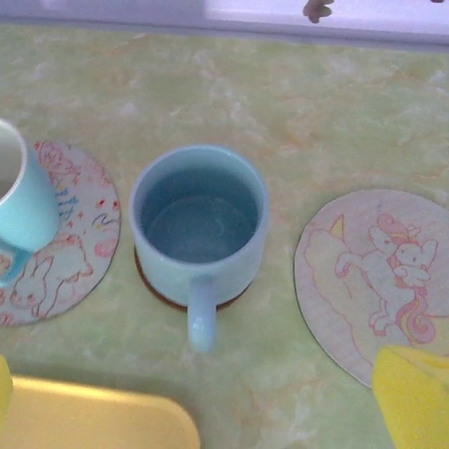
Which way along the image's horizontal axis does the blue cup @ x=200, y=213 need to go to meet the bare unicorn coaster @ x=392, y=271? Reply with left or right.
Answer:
right
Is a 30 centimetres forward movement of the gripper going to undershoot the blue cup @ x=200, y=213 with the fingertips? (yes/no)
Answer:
no
